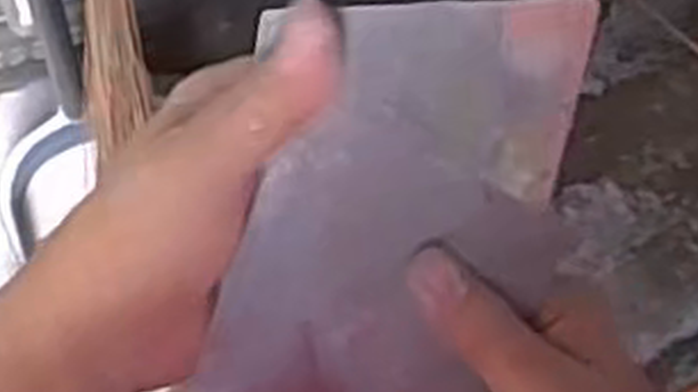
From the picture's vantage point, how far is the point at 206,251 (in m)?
0.371

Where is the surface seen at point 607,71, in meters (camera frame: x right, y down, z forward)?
(0.373, -0.180, 1.891)

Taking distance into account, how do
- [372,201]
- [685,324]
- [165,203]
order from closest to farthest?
[165,203]
[372,201]
[685,324]

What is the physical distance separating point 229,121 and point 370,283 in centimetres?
8.5

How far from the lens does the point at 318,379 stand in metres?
0.424

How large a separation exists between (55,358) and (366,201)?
10.6cm

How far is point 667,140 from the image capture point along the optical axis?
1.870 m

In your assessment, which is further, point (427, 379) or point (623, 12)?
point (623, 12)

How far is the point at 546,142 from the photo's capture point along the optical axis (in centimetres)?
40.2

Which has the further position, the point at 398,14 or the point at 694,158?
the point at 694,158

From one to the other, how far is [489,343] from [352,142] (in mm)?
75

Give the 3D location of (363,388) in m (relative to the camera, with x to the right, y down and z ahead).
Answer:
(0.005, 0.064, 0.427)

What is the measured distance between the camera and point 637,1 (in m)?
1.855

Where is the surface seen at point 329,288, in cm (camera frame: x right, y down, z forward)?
(-0.6, 3.0, 41.4)

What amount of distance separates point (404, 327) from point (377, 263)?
0.079 ft

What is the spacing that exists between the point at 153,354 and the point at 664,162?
1.471 m

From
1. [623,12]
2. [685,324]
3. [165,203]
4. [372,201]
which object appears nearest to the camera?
[165,203]

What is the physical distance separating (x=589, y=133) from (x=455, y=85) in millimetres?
1429

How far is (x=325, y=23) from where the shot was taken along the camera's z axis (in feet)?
1.158

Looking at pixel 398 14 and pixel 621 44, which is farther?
pixel 621 44

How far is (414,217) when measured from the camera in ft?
1.335

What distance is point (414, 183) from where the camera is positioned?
0.404 metres

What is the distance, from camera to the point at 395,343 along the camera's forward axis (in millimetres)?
422
